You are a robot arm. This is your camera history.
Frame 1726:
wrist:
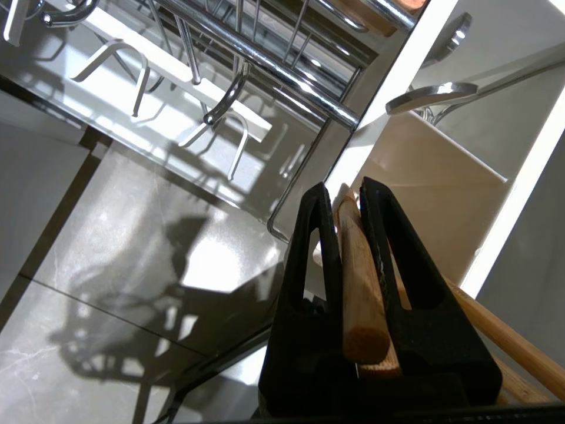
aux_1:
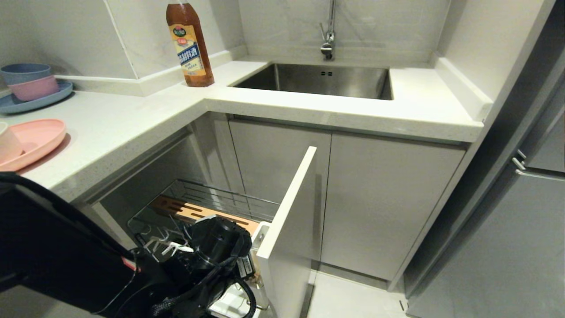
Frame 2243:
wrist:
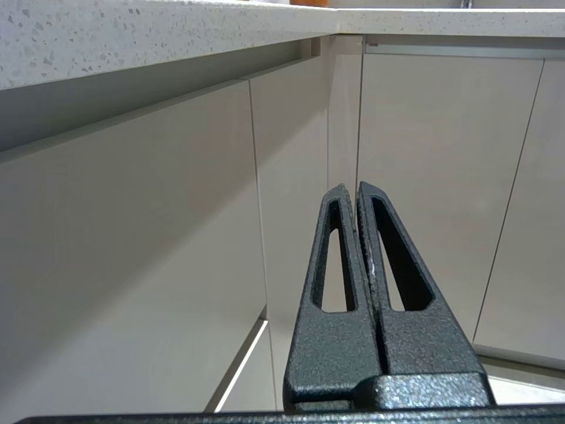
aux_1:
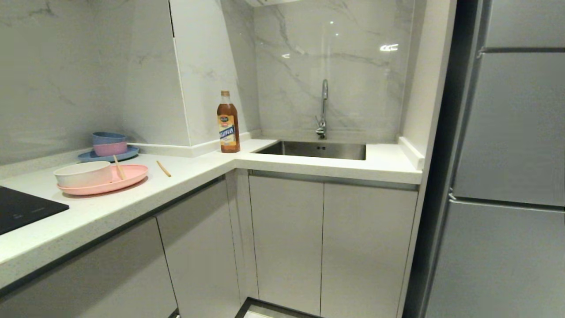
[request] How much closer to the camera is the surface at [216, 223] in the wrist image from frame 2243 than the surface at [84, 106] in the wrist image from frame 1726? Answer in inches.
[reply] 5.0 in
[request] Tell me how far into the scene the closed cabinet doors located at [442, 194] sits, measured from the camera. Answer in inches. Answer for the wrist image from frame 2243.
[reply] approximately 30.7 in
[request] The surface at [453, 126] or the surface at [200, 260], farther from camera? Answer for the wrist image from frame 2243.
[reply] the surface at [453, 126]
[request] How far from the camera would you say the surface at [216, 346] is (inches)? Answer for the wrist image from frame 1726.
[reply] approximately 29.6 in
